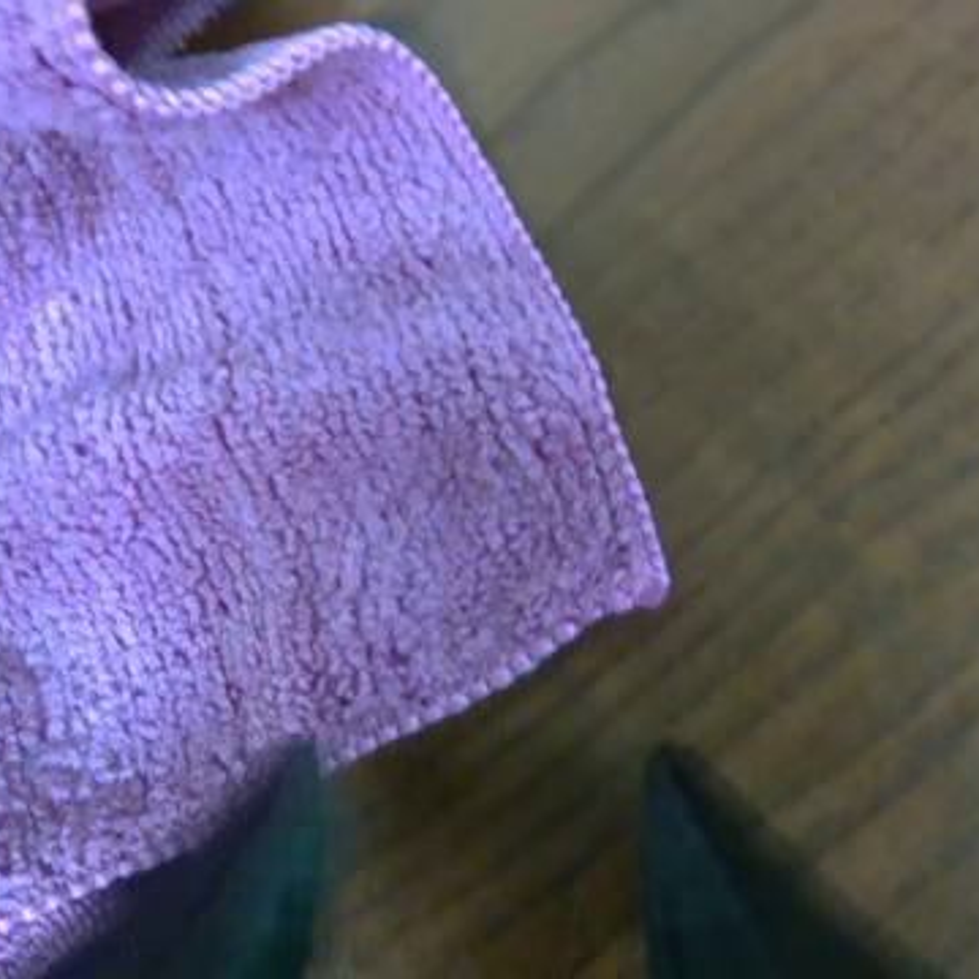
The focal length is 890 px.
Check whether the cloth @ [126, 485] sits less than 2.7 cm away from the jaw tips. Answer: No
